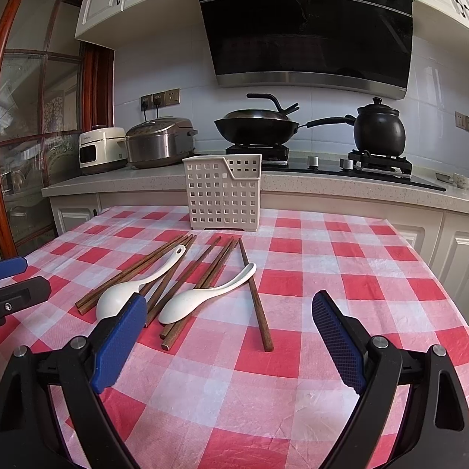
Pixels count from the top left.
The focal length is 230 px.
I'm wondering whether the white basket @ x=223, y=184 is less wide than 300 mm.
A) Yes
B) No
A) Yes
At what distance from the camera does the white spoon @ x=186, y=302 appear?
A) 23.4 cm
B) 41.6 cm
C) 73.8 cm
A) 23.4 cm
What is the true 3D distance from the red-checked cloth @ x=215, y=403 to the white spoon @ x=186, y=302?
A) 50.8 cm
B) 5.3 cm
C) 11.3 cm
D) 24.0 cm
C) 11.3 cm
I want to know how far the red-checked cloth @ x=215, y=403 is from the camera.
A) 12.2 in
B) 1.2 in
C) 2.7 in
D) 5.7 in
D) 5.7 in
